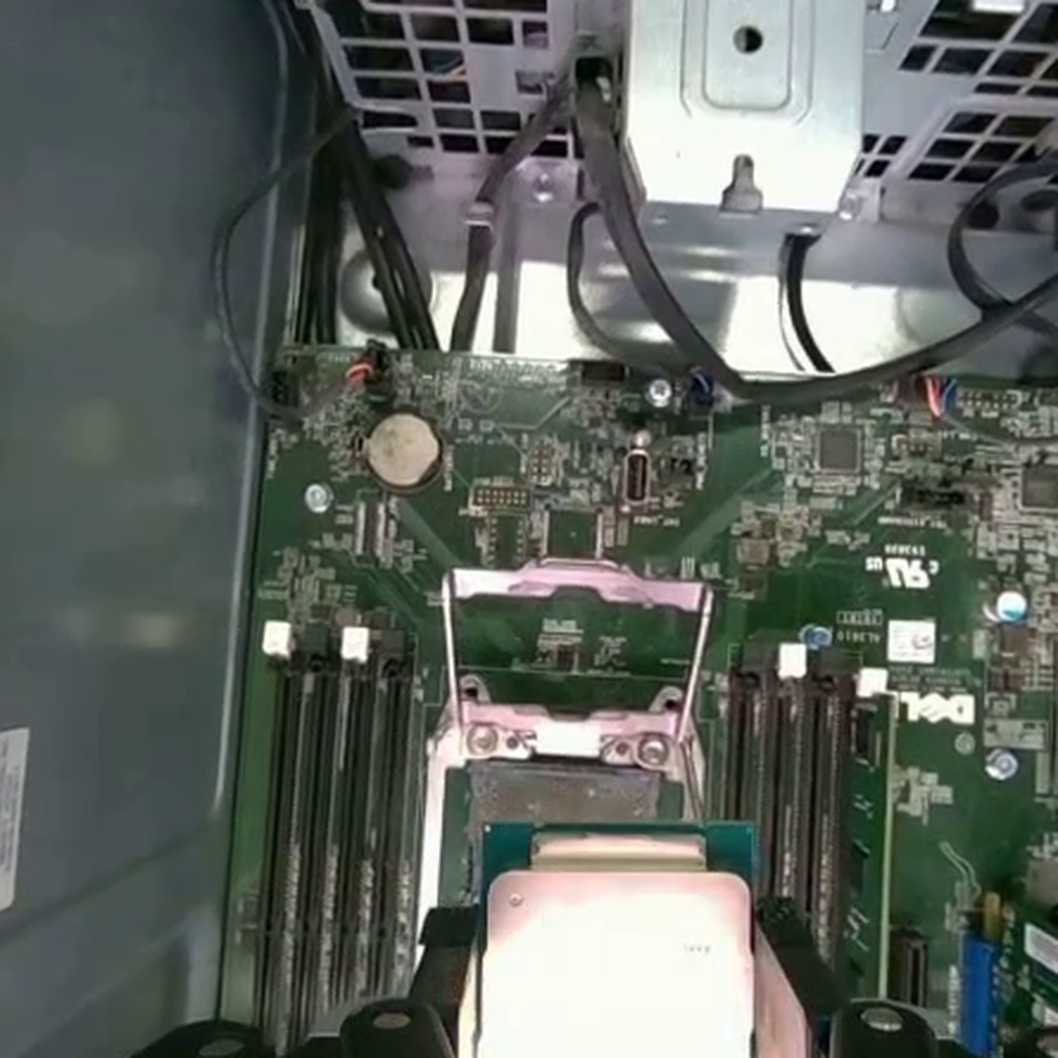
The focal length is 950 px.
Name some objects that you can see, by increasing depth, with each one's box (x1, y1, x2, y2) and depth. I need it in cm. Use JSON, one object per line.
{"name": "black cable", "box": [212, 114, 349, 421], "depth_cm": 22.9}
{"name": "black memory slot", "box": [257, 666, 302, 1037], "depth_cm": 25.3}
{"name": "black memory slot", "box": [330, 661, 376, 1003], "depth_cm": 25.5}
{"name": "black memory slot", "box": [758, 673, 799, 896], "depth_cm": 25.5}
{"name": "metal CPU socket bracket", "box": [418, 559, 713, 911], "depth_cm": 25.6}
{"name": "black memory slot", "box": [806, 675, 851, 963], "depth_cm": 25.6}
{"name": "black memory slot", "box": [292, 656, 340, 1044], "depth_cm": 25.8}
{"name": "black memory slot", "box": [720, 668, 761, 818], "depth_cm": 25.8}
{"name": "black memory slot", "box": [366, 659, 414, 996], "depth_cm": 26.0}
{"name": "black cable", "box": [780, 235, 835, 373], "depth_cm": 27.9}
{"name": "black cable", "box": [449, 81, 571, 352], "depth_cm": 28.7}

